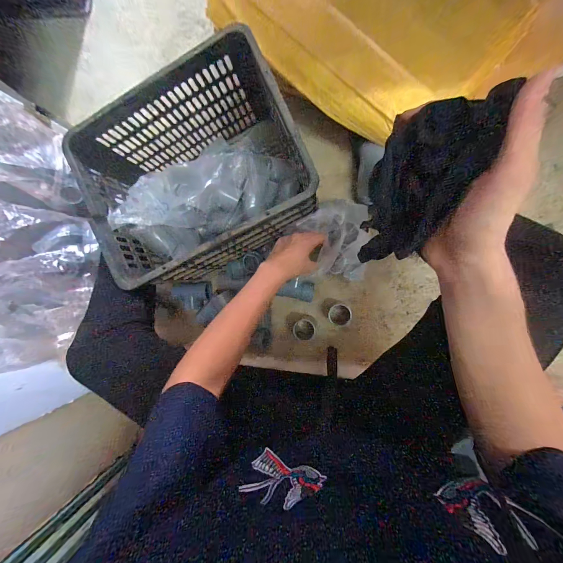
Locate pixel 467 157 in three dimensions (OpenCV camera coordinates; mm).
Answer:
(144, -96, 205)

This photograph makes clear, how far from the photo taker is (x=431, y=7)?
1.782ft

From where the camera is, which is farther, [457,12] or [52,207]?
[52,207]

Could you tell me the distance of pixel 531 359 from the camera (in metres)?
0.248

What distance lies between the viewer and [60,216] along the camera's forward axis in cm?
68.1

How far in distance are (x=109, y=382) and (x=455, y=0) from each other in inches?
38.03

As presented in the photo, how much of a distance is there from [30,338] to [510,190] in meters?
0.882

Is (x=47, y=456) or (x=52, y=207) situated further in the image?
(x=52, y=207)

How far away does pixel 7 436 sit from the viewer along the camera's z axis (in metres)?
0.398

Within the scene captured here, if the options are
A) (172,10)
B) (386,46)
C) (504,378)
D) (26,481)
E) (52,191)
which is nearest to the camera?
(504,378)

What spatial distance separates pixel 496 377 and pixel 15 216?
0.903 metres

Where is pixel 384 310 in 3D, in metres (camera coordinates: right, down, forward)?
(0.277, 0.077, 0.710)

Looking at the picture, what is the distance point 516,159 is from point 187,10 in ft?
3.463

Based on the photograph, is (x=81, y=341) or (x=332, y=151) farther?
(x=332, y=151)

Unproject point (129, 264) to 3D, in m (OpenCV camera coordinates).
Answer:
(-0.334, -0.037, 0.582)

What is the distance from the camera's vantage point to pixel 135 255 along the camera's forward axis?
0.610 meters

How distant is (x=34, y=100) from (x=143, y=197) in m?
0.615

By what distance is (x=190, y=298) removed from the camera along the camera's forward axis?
2.535 feet

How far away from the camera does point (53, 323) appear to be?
0.621m

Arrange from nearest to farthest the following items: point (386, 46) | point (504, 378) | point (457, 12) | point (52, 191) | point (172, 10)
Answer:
point (504, 378) < point (457, 12) < point (386, 46) < point (52, 191) < point (172, 10)

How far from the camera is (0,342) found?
578 mm

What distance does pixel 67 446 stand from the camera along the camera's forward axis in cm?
48.1

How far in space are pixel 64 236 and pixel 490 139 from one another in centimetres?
87.9
